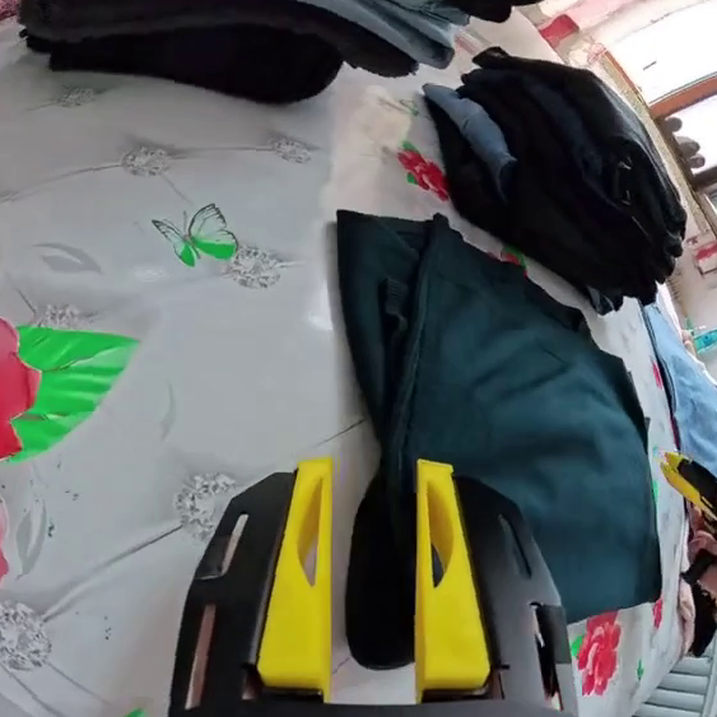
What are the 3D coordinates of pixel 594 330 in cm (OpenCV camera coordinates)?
(41.8, -7.4, 57.1)

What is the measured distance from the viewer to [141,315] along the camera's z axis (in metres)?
0.195

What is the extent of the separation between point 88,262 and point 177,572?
190mm

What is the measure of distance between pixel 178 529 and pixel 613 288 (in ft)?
2.214

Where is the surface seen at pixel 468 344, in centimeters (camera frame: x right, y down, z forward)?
(9.5, -1.5, 30.8)

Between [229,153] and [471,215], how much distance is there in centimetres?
29.0

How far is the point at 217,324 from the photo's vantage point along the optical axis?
218 mm

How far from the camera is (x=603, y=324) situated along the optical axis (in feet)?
2.031

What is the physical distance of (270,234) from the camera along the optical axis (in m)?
0.268

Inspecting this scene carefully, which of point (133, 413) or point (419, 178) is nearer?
point (133, 413)

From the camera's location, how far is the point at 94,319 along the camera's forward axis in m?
0.179

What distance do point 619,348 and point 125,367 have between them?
0.812 m

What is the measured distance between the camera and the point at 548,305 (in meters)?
0.466

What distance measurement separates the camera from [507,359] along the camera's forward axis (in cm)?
34.2

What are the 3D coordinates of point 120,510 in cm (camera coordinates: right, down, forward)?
(-12.4, 6.8, 14.8)

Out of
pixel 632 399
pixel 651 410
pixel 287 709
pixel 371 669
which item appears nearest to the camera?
pixel 287 709

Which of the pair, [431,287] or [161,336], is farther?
[431,287]

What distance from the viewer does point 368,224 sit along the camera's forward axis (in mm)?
291

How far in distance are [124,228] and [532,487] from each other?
389 millimetres

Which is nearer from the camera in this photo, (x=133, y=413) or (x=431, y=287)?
(x=133, y=413)

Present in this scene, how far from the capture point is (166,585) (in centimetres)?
14.3

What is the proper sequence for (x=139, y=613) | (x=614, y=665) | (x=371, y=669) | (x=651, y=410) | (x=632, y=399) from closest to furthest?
(x=139, y=613) → (x=371, y=669) → (x=614, y=665) → (x=632, y=399) → (x=651, y=410)

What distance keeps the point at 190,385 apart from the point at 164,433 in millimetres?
31
